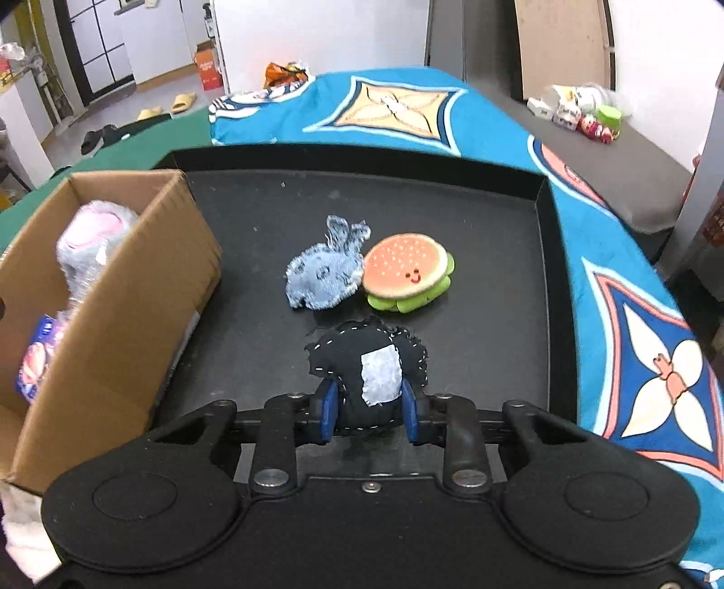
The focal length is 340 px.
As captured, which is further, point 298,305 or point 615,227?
point 615,227

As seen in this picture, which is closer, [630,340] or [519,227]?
[630,340]

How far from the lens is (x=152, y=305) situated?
0.523ft

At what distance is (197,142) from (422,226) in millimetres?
334

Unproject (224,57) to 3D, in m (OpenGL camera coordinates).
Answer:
(-0.592, 0.969, -1.002)

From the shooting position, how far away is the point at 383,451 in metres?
0.174

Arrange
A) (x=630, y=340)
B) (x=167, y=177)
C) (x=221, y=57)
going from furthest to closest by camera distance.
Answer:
(x=221, y=57) → (x=630, y=340) → (x=167, y=177)

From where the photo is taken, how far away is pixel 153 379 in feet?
0.538

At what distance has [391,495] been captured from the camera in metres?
0.053

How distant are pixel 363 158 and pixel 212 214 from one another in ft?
0.499

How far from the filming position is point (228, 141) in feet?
1.199

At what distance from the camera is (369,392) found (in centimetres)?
12.6

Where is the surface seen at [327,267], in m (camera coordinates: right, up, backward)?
(-0.028, 0.020, -0.214)

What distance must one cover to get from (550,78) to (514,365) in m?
0.618

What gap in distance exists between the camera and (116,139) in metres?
0.854

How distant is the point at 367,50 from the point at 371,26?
0.394 feet

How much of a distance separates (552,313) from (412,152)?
0.586ft

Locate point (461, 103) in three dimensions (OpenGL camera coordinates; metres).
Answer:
(0.124, 0.268, -0.398)

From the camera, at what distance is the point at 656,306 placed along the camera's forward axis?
0.706ft

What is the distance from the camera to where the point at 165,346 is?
17.3 cm

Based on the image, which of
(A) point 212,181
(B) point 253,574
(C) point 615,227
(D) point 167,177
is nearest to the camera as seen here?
(B) point 253,574

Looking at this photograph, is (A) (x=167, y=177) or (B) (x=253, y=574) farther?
(A) (x=167, y=177)

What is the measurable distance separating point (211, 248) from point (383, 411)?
0.160 metres
